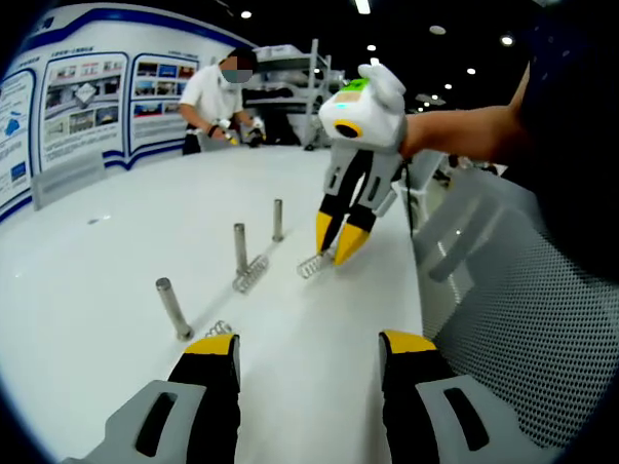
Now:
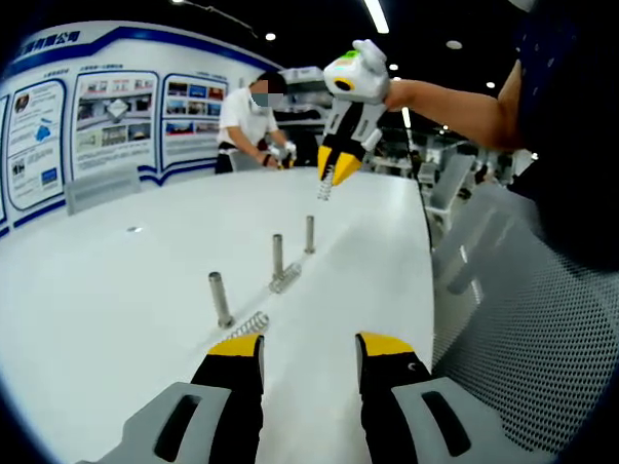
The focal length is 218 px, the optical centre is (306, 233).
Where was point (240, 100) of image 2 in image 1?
[209, 77]
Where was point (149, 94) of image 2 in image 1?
[118, 76]
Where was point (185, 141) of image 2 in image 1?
[153, 122]
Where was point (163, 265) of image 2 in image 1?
[121, 262]
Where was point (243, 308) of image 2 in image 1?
[204, 313]
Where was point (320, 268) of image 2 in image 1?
[289, 259]
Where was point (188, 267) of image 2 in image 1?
[146, 263]
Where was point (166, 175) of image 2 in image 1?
[134, 158]
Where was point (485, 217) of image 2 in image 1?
[471, 204]
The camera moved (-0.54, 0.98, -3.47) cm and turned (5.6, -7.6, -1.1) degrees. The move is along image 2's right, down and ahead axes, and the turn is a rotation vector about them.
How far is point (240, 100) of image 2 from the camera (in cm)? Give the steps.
Same point in image 1: (209, 77)
Lens distortion: too large to triangulate
Depth by eye ~ 124.2 cm
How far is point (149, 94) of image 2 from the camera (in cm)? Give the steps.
Same point in image 1: (118, 76)
Lens distortion: too large to triangulate
Depth by eye ~ 140.0 cm
